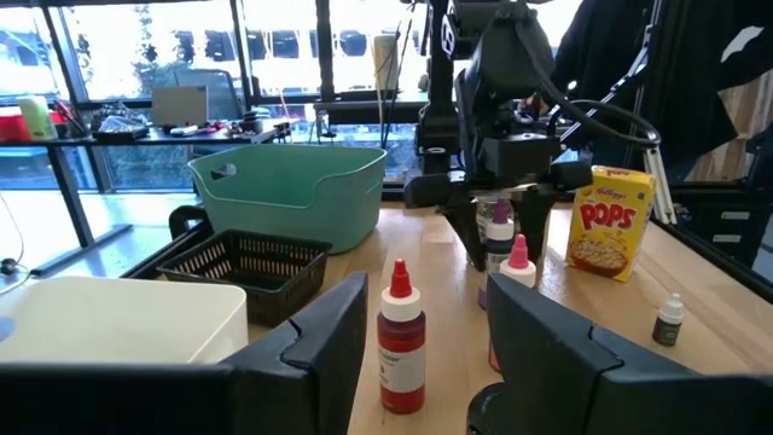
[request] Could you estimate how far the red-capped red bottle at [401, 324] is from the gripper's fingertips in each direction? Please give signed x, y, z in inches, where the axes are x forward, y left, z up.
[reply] (6.1, 0.1, -2.0)
